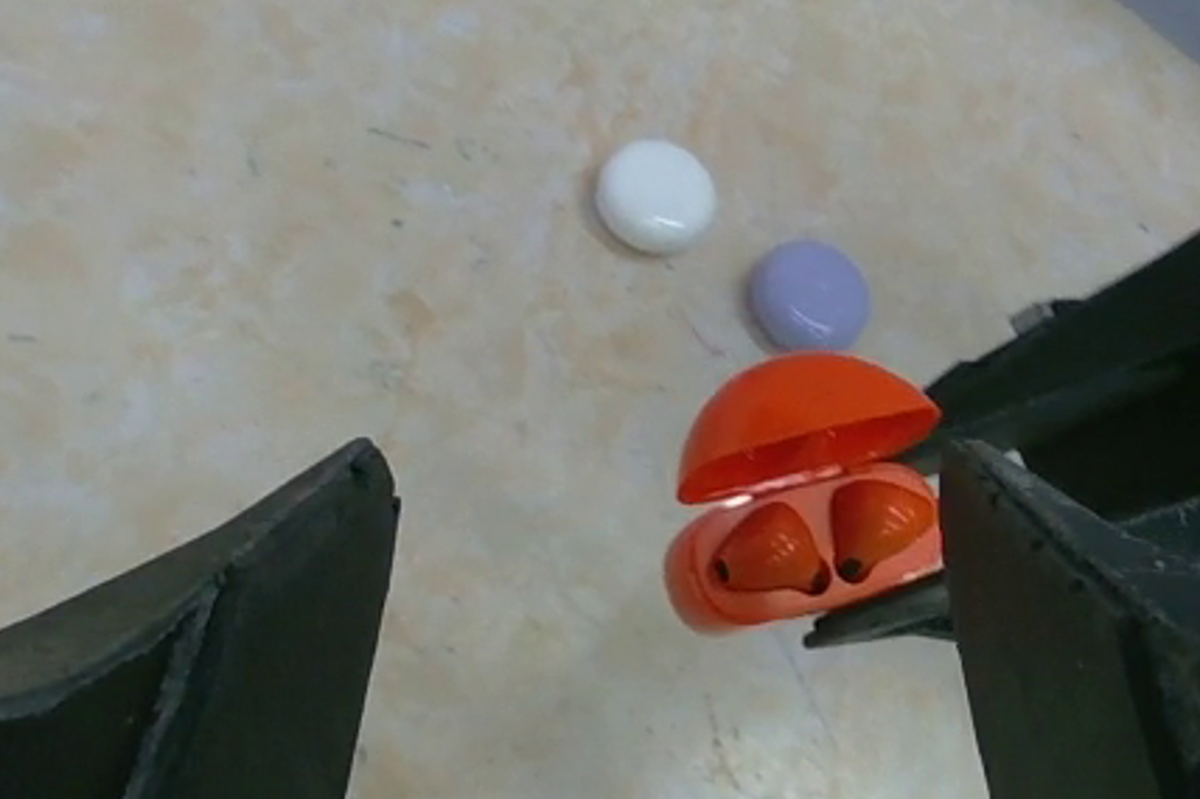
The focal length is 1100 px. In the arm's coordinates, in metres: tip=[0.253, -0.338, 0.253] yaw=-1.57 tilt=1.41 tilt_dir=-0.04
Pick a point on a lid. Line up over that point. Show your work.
Lid: at (806, 413)
Going straight down, the gripper lands at: (476, 752)
Error right in the picture ≈ 0.024 m
Error up in the picture ≈ 0.016 m
Picture right, in the arm's axes = (cos(yaw), sin(yaw)) = (cos(-1.57), sin(-1.57)) = (0.001, -1.000)
Picture up, in the arm's axes = (-sin(yaw), cos(yaw)) = (1.000, 0.001)
Move = error right * picture right + error up * picture up = 0.024 * (0.001, -1.000) + 0.016 * (1.000, 0.001) = (0.016, -0.024) m
Goal = tip + move = (0.253, -0.338) + (0.016, -0.024) = (0.269, -0.362) m
Length of the move = sqrt(0.016^2 + (-0.024)^2) = 0.029 m
Lined up before the move (within 0.02 m)? 0.029 >= 0.02, so no
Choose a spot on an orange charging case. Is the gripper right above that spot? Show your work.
Orange charging case: at (820, 525)
Going straight down, the gripper lands at: (476, 752)
Error right in the picture ≈ 0.032 m
Error up in the picture ≈ 0.004 m
Picture right, in the arm's axes = (cos(yaw), sin(yaw)) = (cos(-1.57), sin(-1.57)) = (0.001, -1.000)
Picture up, in the arm's axes = (-sin(yaw), cos(yaw)) = (1.000, 0.001)
Move = error right * picture right + error up * picture up = 0.032 * (0.001, -1.000) + 0.004 * (1.000, 0.001) = (0.004, -0.032) m
Goal = tip + move = (0.253, -0.338) + (0.004, -0.032) = (0.257, -0.370) m
Length of the move = sqrt(0.004^2 + (-0.032)^2) = 0.032 m
Lined up (within 0.02 m)? 0.032 >= 0.02, so no
